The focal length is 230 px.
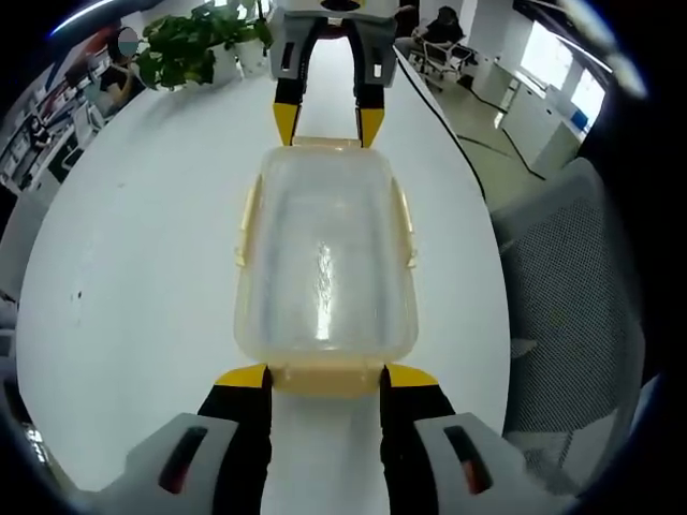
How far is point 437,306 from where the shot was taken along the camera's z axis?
206 mm

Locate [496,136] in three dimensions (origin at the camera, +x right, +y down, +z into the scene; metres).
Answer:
(1.767, -1.355, 1.776)

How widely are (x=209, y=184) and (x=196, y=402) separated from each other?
0.264m

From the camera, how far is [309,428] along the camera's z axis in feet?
0.506

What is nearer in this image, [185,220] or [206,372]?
[206,372]

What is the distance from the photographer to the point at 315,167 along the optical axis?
0.207 m

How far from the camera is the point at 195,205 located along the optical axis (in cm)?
24.5

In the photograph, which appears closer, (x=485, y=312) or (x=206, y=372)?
(x=206, y=372)

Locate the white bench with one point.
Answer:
[140,236]

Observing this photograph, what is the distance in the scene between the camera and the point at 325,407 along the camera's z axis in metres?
0.164

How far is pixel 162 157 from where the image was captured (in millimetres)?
292

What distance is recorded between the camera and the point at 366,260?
0.191 meters

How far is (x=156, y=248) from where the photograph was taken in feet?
0.716

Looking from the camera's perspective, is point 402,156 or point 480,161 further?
point 480,161

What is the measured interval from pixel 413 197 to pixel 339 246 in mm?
133

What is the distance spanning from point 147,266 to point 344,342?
9.76 inches

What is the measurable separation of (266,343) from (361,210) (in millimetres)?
140

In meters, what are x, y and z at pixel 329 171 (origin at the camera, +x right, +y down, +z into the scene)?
(-0.008, -0.085, 0.209)
